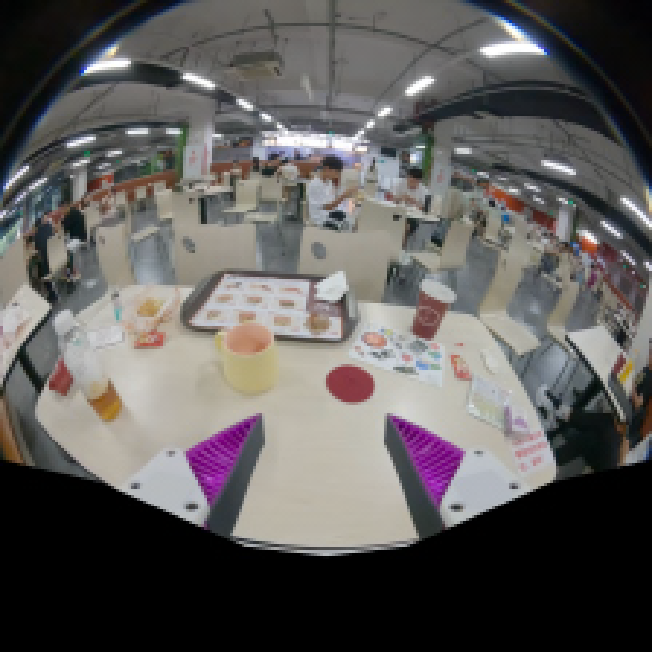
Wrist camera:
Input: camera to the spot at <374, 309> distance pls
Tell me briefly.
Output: It's 681 millimeters away.
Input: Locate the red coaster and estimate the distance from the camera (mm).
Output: <350, 382>, 462 millimeters
